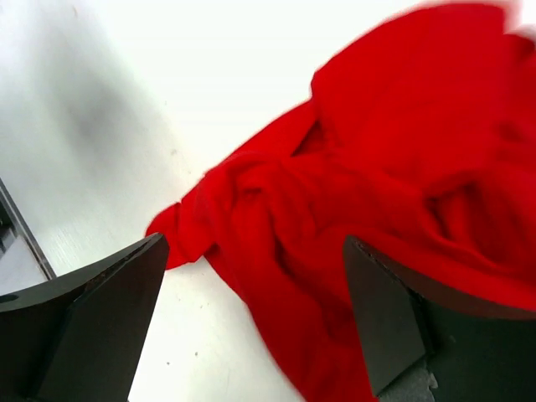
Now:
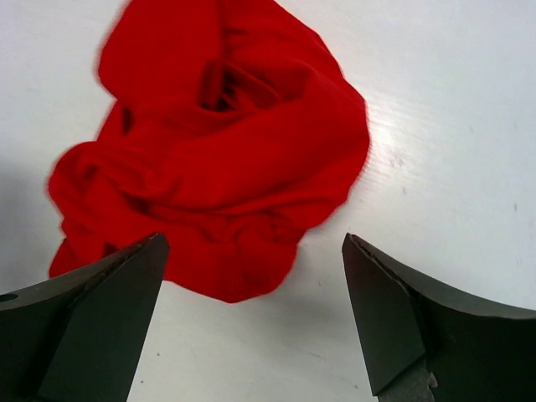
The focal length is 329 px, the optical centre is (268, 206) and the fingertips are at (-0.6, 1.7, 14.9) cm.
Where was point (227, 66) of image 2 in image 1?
[479, 182]
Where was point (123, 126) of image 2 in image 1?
[303, 139]
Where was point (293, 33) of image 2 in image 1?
out of view
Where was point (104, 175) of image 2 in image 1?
[266, 204]
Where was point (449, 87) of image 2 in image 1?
out of view
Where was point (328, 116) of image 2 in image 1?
out of view
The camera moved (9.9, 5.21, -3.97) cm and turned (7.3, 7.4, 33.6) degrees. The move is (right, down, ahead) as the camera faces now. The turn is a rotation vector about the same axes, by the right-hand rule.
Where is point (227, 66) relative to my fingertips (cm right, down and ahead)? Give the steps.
In image 1: (479, 182)
Lens distortion: small
Corrected for the turn = (479, 182) rotated by (-7.3, -7.4, -33.6) degrees = (390, 130)
Shift in x = 390 - 227 = 163 px
Pixels from centre = 390 - 268 = 122 px
Depth = (focal length * move right - pixels from centre * move ahead) / shift = (329 * 9.9 - 122 * (-3.97)) / 163 = (3257.1 - (-484.34)) / 163 = 3741.44 / 163 = 23.0 cm
Right of the camera = (x - centre x) * depth / focal length = (227 - 268) * 23.0 / 329 = -2.9 cm
Down from the camera = (y - centre y) * depth / focal length = (66 - 206) * 23.0 / 329 = -9.8 cm
From the fingertips = (right, down, depth) - fingertips = (-2.9, -9.8, 23.0) - (-0.6, 1.7, 14.9) = (-2.3, -11.5, 8.1) cm
Between the fingers? no
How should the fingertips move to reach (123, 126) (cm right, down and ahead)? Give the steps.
In image 1: (303, 139)
Lens distortion: small
Corrected for the turn = (303, 139) rotated by (-7.3, -7.4, -33.6) degrees = (232, 184)
Shift in x = 232 - 123 = 109 px
Pixels from centre = 232 - 268 = -36 px
Depth = (focal length * move right - pixels from centre * move ahead) / shift = (329 * 9.9 - (-36) * (-3.97)) / 109 = (3257.1 - 142.92) / 109 = 3114.18 / 109 = 28.6 cm
Right of the camera = (x - centre x) * depth / focal length = (123 - 268) * 28.6 / 329 = -12.6 cm
Down from the camera = (y - centre y) * depth / focal length = (126 - 206) * 28.6 / 329 = -7.0 cm
From the fingertips = (right, down, depth) - fingertips = (-12.6, -7.0, 28.6) - (-0.6, 1.7, 14.9) = (-12.0, -8.7, 13.7) cm
Between the fingers? no
